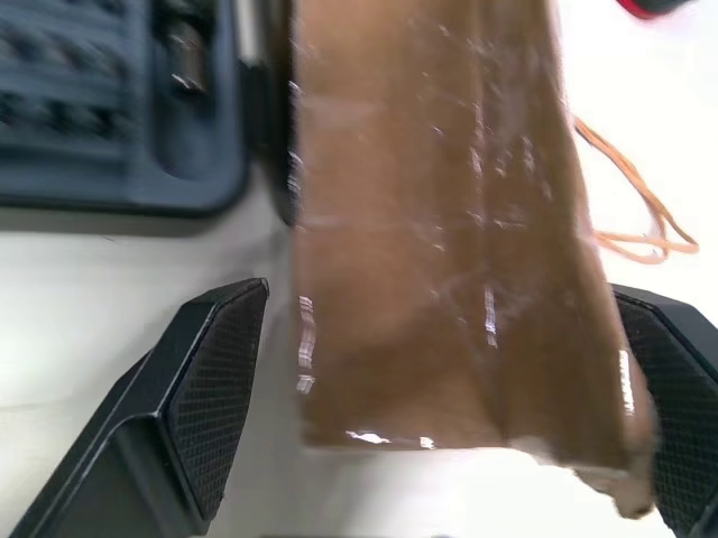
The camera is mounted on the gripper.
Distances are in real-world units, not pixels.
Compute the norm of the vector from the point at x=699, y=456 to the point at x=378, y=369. 2.0 in
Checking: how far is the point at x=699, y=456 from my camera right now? 2.6 in
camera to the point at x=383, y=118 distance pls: 4.0 in
